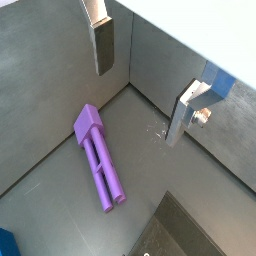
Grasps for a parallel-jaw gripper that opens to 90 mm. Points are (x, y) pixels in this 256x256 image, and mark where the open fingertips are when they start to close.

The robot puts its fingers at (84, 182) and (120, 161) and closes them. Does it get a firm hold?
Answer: Yes

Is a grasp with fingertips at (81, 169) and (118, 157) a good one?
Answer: Yes

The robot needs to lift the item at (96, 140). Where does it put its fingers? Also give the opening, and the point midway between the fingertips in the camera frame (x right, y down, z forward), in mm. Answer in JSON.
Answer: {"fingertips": [[84, 167], [112, 151]], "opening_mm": 59, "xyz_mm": [-50, 43, 301]}

